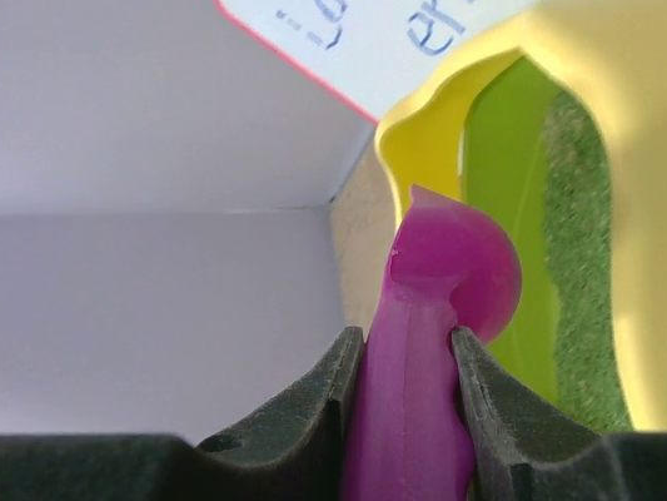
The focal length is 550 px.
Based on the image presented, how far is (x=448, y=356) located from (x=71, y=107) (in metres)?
0.787

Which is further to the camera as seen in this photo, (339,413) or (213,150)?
(213,150)

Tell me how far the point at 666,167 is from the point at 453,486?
14.3 cm

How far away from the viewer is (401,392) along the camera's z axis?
0.107 m

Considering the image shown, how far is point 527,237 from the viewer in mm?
429

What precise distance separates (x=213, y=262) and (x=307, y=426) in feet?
3.514

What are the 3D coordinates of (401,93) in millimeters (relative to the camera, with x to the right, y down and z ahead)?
(62, -141, 493)

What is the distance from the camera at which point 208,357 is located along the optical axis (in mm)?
1063

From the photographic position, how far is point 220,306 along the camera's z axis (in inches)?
43.33

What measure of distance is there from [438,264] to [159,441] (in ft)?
0.467

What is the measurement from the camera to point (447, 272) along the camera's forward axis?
6.73 inches

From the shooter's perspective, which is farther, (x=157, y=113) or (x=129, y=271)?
(x=129, y=271)

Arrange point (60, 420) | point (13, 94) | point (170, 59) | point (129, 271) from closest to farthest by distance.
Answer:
point (170, 59)
point (13, 94)
point (60, 420)
point (129, 271)

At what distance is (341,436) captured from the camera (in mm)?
88

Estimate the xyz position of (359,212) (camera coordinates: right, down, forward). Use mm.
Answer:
(48, -65, 948)

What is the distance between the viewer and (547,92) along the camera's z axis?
0.393m

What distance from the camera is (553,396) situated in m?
0.431
